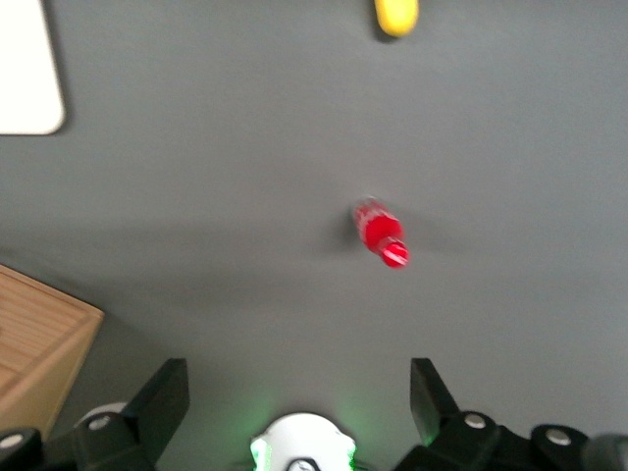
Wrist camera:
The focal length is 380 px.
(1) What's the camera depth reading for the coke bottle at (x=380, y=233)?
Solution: 0.434 m
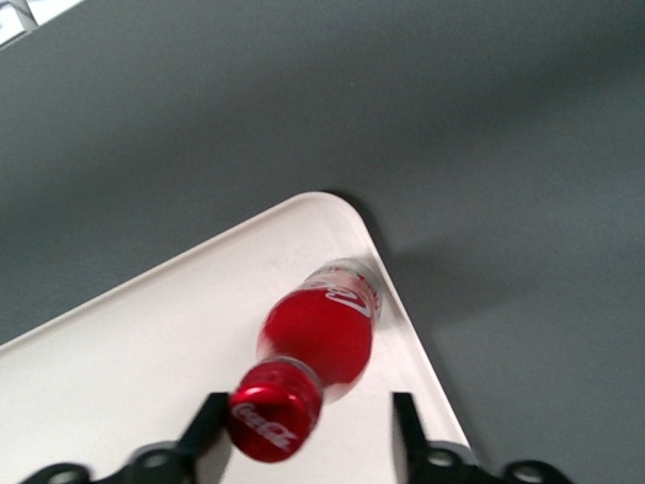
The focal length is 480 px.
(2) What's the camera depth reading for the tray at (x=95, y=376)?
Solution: 0.348 m
